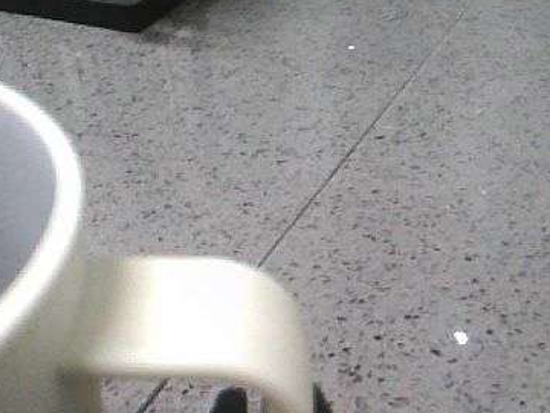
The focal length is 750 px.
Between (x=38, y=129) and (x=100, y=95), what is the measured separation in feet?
0.814

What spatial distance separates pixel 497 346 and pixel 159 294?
0.140 m

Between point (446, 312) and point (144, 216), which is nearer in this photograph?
point (446, 312)

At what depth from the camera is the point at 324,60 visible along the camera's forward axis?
351mm

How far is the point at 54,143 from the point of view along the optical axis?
0.277 feet

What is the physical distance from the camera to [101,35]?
0.382 meters

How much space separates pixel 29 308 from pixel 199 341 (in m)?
0.019

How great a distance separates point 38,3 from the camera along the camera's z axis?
400 millimetres

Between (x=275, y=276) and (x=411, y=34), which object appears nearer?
(x=275, y=276)

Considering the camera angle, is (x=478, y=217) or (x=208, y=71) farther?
(x=208, y=71)

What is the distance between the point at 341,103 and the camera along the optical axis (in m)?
0.317

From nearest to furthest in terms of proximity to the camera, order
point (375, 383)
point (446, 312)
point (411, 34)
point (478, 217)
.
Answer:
point (375, 383), point (446, 312), point (478, 217), point (411, 34)

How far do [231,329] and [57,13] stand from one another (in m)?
0.355

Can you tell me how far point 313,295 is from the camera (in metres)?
0.218

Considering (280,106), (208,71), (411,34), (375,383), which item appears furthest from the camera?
(411,34)

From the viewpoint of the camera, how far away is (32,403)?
6.9 centimetres

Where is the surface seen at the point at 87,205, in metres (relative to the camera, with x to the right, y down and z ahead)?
(-0.065, 0.000, 0.258)

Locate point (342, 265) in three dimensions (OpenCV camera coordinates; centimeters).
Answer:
(2.1, 1.8, 22.9)

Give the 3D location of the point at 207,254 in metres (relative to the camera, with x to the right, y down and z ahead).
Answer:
(-0.021, 0.015, 0.235)

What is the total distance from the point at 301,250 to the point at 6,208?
145 mm

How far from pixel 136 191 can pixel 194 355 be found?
0.194 metres

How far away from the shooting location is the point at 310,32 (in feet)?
1.241

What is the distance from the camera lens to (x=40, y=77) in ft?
1.123
